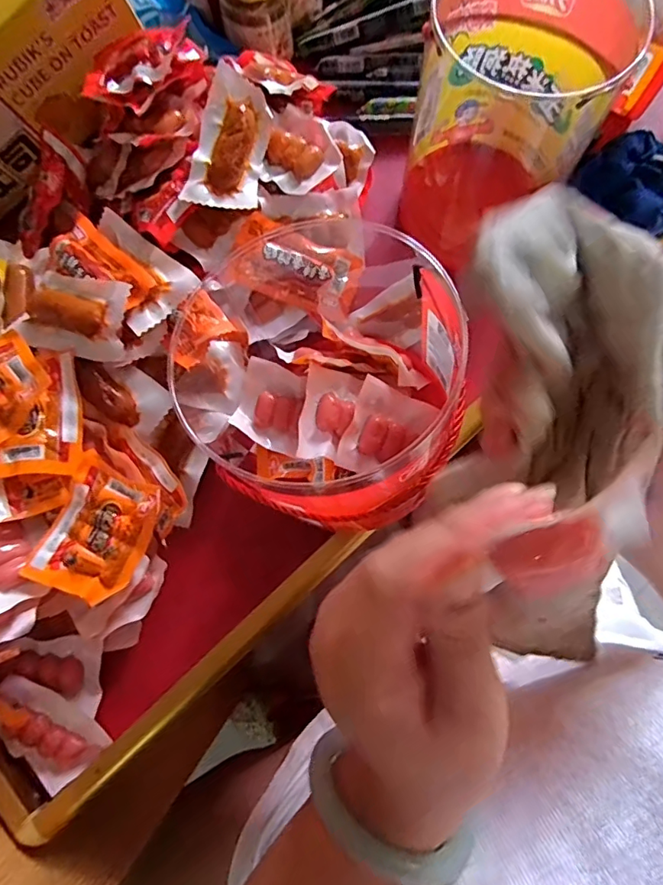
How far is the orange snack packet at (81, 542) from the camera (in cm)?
35.7
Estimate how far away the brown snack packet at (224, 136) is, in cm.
40.3
